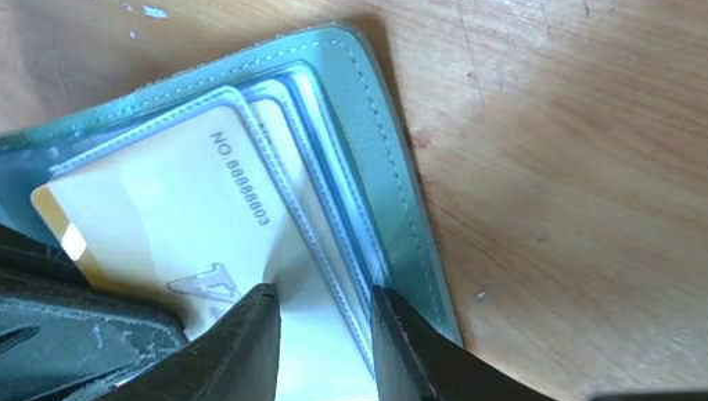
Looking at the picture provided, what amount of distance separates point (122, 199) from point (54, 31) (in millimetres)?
77

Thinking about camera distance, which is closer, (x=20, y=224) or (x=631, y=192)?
(x=631, y=192)

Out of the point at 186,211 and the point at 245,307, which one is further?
the point at 186,211

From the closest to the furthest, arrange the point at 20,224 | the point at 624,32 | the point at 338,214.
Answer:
1. the point at 624,32
2. the point at 338,214
3. the point at 20,224

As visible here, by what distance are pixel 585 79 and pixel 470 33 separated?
0.022 metres

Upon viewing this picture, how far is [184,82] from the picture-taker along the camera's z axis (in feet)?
0.453

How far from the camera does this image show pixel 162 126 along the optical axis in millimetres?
136

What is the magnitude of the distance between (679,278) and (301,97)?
0.080 meters

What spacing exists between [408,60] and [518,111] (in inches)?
0.95

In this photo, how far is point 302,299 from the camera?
0.494 feet

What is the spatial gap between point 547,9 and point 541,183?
32 mm

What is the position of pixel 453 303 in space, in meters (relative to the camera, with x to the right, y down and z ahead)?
(0.024, 0.024, 0.141)

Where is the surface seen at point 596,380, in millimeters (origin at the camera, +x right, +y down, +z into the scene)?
(52, 39, 128)

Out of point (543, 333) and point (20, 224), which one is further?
point (20, 224)

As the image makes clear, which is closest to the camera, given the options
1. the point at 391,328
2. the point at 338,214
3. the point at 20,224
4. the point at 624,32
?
the point at 624,32

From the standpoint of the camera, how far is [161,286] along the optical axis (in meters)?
0.152

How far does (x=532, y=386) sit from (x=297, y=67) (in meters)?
0.090

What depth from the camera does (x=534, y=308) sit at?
128 millimetres

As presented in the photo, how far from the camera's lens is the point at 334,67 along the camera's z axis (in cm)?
12.2

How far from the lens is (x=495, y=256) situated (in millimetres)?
128

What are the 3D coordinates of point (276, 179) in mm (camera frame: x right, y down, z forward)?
(-18, -5, 136)

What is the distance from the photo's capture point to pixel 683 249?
105mm

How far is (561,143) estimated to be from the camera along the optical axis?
10.9 cm
